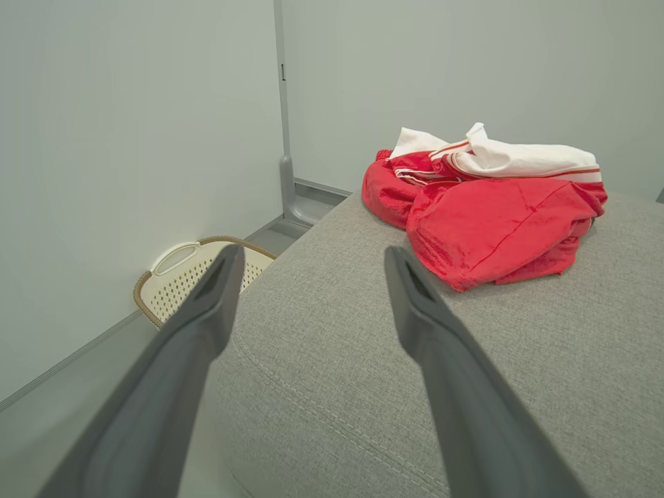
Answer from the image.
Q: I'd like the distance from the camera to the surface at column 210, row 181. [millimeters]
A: 671 millimeters
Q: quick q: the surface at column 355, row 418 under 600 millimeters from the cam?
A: yes
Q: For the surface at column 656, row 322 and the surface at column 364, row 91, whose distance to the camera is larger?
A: the surface at column 364, row 91
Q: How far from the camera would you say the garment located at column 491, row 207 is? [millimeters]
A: 342 millimeters
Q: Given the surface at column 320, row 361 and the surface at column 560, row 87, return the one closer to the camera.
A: the surface at column 320, row 361
